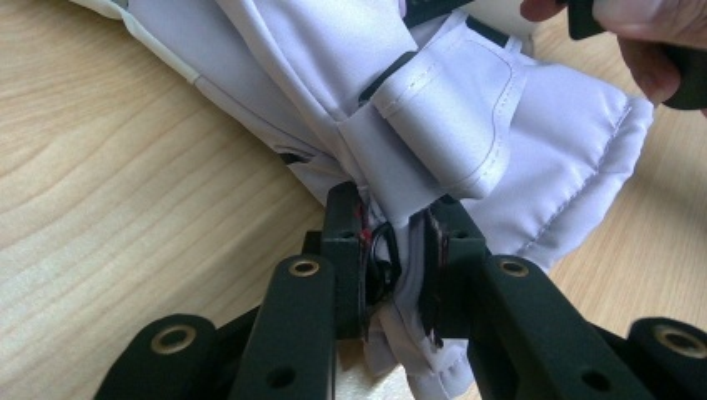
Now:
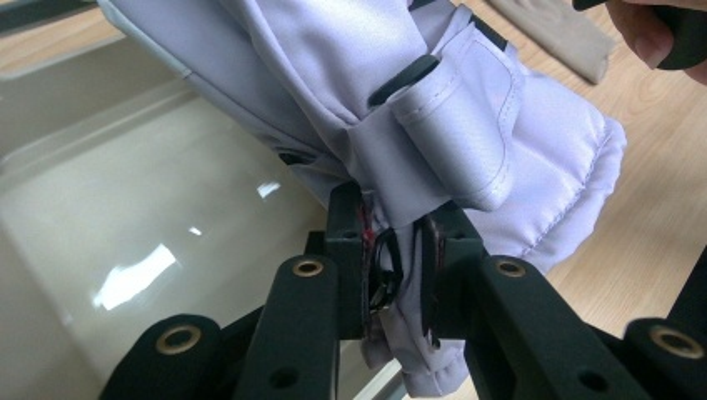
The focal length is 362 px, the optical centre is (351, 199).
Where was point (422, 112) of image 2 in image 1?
moved
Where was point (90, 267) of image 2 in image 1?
out of view
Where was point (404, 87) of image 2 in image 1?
moved
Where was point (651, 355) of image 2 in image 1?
on the gripper
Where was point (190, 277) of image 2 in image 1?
out of view
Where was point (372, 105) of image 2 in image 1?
moved
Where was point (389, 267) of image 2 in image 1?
moved
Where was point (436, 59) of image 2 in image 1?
moved
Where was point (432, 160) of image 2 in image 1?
moved
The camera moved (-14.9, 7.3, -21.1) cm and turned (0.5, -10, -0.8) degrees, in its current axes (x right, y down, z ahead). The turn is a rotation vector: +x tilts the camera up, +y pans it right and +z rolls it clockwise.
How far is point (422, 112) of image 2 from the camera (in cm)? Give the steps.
Same point in image 1: it moved, so can't triangulate
Depth by eye ≈ 7.5 cm
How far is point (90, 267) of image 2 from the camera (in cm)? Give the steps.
Same point in image 1: out of view, so can't triangulate
Depth by eye ≈ 21.4 cm
